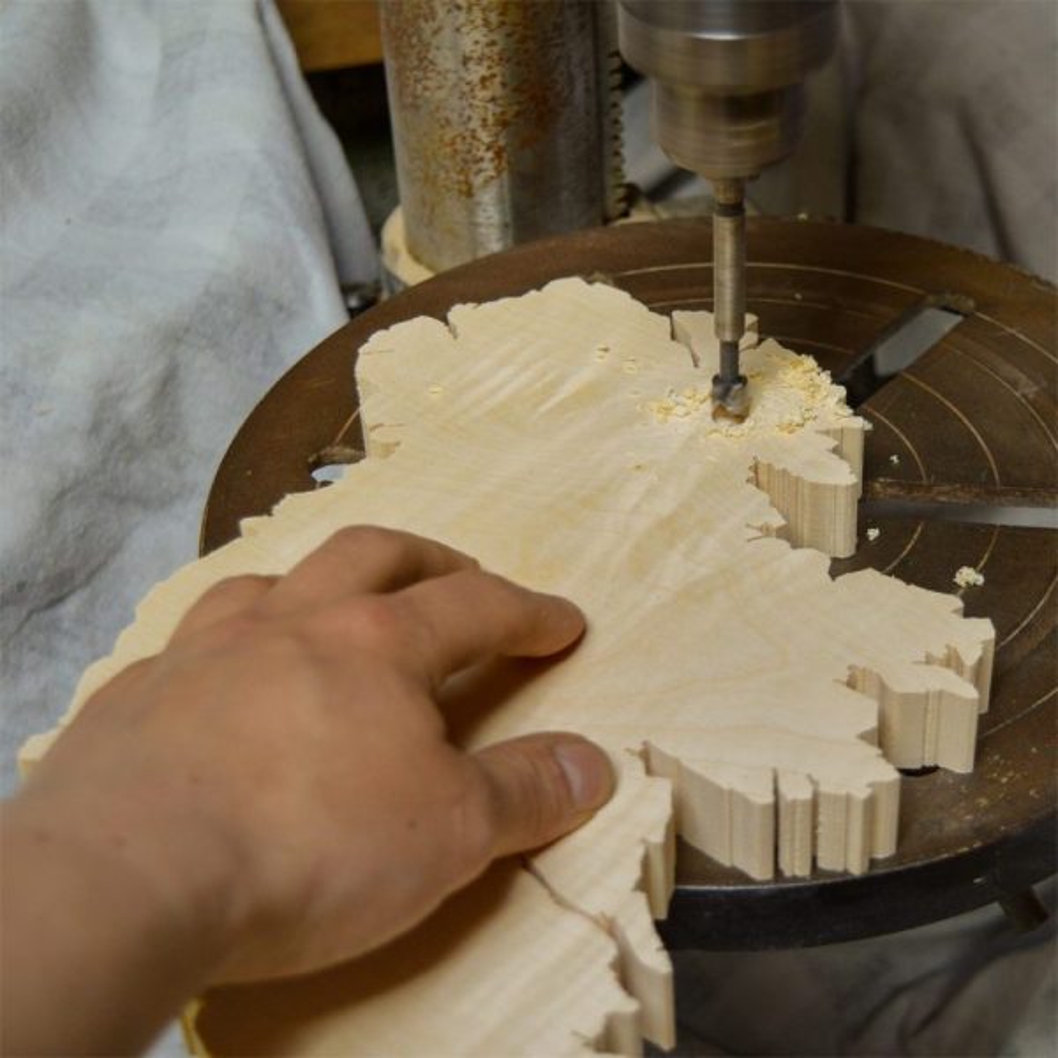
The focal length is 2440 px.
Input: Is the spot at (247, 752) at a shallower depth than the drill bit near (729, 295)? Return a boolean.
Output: True
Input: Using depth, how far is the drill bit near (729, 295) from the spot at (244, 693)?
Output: My estimate is 22.3 cm.
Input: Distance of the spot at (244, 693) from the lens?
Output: It's 64.7 cm away.
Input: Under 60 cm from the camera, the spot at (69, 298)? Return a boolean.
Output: False
